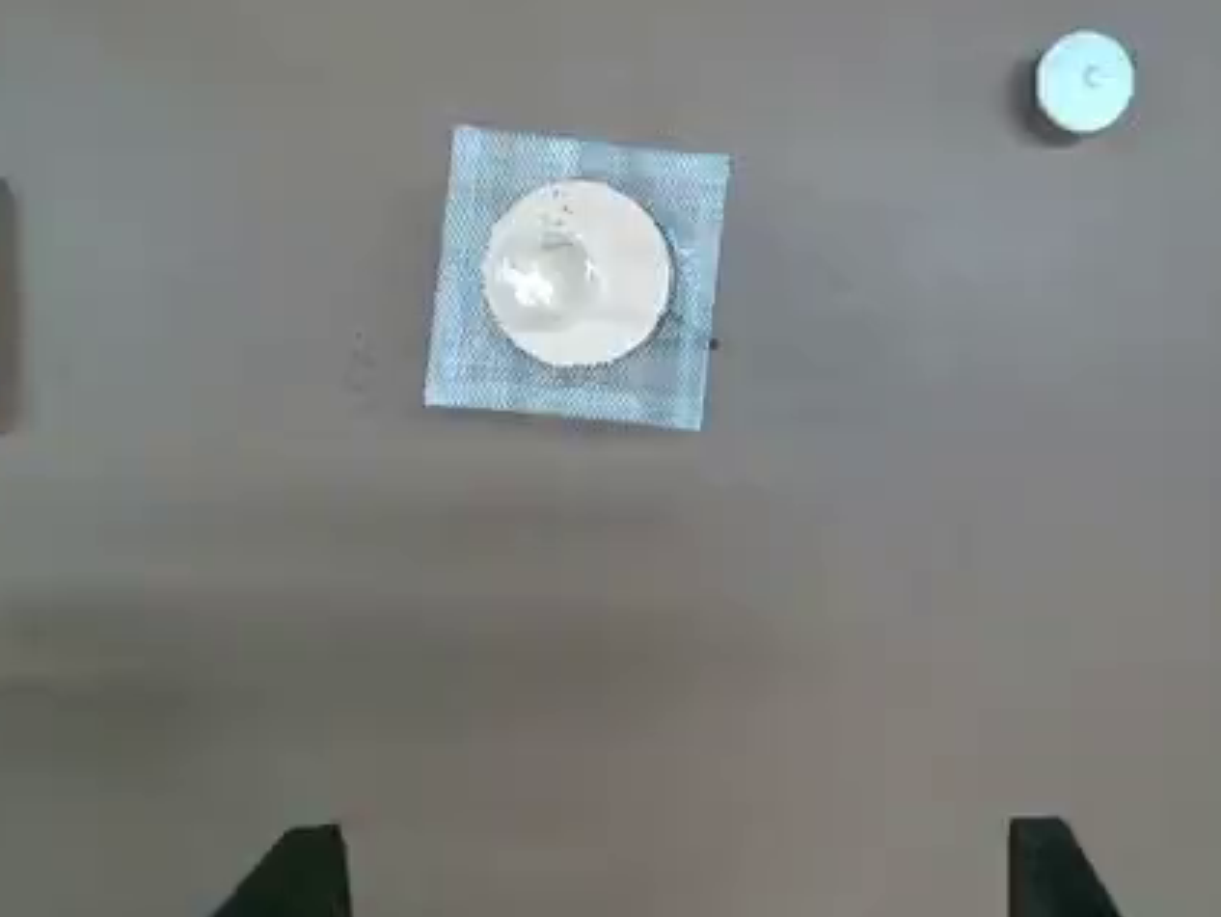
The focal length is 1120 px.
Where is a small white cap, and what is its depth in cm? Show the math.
Position in the image: (1083, 85)
Endpoints: (1034, 83), (1135, 83)
Apparent size = 1135 - 1034 = 101 px
Real size ≈ 5.4 cm
Depth = focal length · real size / apparent size = 1120 · 5.4 / 101 = 59.9 cm
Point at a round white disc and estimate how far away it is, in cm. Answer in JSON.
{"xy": [580, 273], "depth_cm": 50.1}
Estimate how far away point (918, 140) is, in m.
0.628
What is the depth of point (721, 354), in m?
0.637
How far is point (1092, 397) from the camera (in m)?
0.641
